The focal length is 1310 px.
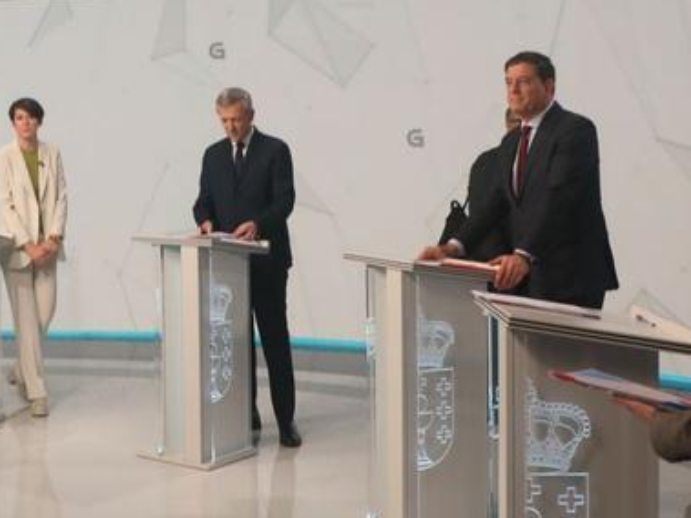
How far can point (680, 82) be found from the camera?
6.78m

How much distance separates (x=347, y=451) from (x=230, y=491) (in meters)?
0.93

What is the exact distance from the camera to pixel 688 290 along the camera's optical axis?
686cm

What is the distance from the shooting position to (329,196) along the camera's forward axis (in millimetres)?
8254

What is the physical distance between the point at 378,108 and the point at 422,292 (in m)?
3.88

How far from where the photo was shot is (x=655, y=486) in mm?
3008

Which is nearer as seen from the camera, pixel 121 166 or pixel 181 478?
pixel 181 478

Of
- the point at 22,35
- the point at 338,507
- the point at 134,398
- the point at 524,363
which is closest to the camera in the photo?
the point at 524,363

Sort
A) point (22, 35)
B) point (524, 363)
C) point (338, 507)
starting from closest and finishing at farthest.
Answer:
point (524, 363) → point (338, 507) → point (22, 35)

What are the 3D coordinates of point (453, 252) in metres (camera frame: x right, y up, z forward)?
(0.37, 0.02, 4.70)

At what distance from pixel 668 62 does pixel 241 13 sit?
2834 millimetres

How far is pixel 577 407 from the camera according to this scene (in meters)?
2.94

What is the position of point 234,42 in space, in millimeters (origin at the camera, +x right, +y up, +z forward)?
(-718, 1402, 8426)

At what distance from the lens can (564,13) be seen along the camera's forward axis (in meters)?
7.25

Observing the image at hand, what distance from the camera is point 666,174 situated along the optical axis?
22.6 feet

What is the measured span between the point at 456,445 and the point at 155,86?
483cm

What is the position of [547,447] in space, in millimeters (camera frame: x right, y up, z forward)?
(431, -406, 2915)

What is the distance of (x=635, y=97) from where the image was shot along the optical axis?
22.9 ft

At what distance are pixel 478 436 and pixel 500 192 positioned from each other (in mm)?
885

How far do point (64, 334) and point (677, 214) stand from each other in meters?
4.19

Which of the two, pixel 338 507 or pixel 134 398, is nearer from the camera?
pixel 338 507

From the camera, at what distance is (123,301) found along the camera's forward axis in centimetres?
884

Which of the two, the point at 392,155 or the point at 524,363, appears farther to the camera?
the point at 392,155
